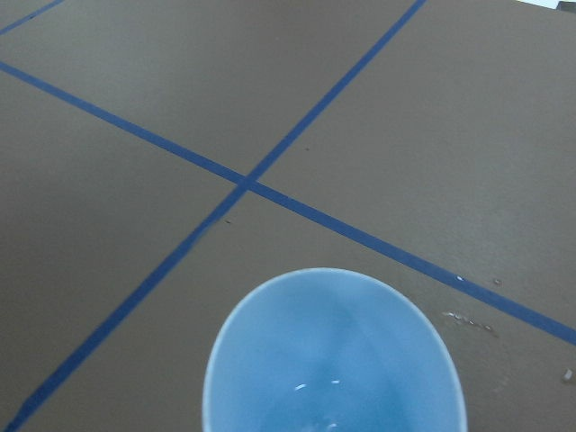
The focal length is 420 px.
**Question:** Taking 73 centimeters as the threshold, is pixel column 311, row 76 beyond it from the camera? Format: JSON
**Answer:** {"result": false}

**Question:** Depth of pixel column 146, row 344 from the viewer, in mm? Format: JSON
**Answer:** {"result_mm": 251}

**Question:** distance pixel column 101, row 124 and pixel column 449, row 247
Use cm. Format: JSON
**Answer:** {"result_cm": 31}

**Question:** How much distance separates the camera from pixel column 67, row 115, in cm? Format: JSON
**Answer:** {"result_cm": 39}

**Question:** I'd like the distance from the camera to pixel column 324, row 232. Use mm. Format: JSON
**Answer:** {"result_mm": 296}

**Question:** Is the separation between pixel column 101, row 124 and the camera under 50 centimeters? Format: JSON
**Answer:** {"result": true}

